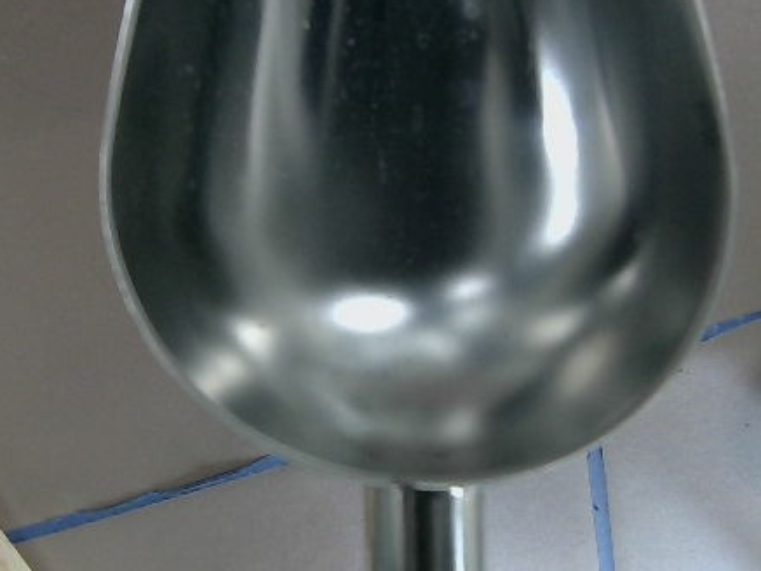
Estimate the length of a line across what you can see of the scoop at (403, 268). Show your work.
True size: about 10.8 cm
Edges: (115, 268), (714, 268)
Apparent size = 714 - 115 = 599 px
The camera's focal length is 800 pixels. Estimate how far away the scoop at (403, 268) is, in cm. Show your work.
Distance from the camera = focal length * true size / apparent size = 800 * 10.8 / 599 = 14.4 cm
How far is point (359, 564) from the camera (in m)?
0.501
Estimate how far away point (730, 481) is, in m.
0.523
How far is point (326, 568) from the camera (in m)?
0.496
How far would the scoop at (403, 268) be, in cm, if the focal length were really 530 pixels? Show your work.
Distance from the camera = focal length * true size / apparent size = 530 * 10.8 / 599 = 9.6 cm
